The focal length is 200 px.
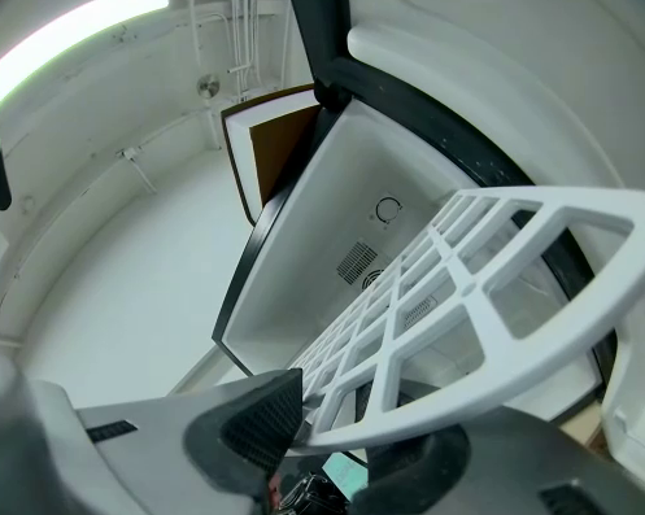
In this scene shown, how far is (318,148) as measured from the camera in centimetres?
15.9

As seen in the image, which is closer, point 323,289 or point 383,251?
point 383,251

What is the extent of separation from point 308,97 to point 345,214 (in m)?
0.196

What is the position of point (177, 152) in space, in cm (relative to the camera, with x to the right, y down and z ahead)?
(-134.2, -98.1, 148.7)

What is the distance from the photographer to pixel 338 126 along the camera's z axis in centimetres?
14.8

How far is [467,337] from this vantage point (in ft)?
1.015

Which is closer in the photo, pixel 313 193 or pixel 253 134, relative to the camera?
pixel 253 134

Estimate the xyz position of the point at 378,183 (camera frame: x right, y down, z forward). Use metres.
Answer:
(0.095, -0.129, 0.321)

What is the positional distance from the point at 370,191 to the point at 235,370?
122.4cm

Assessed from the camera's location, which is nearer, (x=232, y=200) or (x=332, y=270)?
(x=332, y=270)

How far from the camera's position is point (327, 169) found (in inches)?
7.05

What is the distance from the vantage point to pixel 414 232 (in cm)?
32.3

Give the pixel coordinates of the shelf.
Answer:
(478, 289)

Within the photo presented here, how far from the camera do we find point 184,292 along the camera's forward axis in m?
1.176

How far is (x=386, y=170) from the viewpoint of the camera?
293mm

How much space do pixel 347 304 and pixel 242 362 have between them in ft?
0.770

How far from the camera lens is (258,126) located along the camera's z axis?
0.412 ft

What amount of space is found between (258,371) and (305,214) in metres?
0.258
